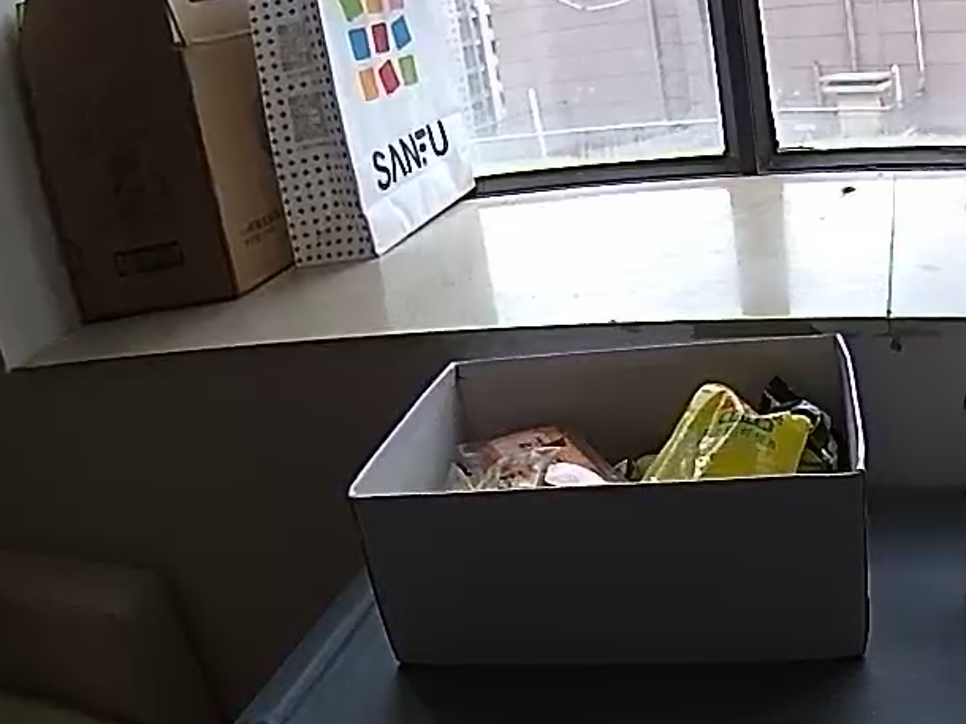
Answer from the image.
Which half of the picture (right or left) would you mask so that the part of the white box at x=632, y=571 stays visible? Left
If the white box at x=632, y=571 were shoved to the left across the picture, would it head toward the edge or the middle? The middle
